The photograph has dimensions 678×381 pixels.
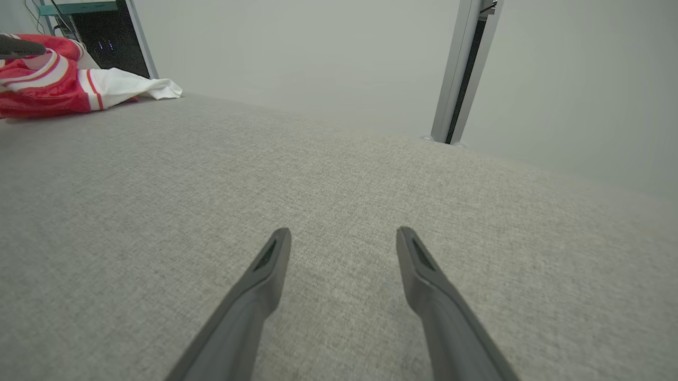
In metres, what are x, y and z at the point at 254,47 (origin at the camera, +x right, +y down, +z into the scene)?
(-0.217, -0.427, 0.663)

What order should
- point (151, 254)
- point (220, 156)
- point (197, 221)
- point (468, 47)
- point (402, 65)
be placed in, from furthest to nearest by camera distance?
point (402, 65)
point (468, 47)
point (220, 156)
point (197, 221)
point (151, 254)

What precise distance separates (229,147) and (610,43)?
0.583m

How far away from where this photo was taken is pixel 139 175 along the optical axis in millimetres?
191

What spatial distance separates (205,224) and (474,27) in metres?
0.492

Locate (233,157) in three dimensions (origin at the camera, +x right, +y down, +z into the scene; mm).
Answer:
(-88, -46, 218)

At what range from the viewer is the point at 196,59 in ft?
2.530

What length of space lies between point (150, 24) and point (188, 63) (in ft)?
0.551

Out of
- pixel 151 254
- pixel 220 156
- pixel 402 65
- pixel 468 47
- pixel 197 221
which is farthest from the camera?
pixel 402 65

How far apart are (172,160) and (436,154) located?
0.733 ft

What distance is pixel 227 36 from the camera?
0.680 m

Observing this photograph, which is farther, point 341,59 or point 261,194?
point 341,59

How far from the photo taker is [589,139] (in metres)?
0.460

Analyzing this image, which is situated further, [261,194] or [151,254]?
[261,194]

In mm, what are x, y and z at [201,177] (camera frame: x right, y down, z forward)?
(-100, -26, 189)

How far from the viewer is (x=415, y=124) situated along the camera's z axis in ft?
1.944

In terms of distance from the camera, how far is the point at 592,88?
420 mm

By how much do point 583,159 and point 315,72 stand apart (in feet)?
1.953

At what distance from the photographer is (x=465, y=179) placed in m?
0.196

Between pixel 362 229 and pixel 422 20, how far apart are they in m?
0.519

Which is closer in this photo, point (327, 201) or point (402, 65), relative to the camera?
point (327, 201)

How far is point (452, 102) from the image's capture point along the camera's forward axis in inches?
18.80

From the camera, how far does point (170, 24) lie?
2.426 ft
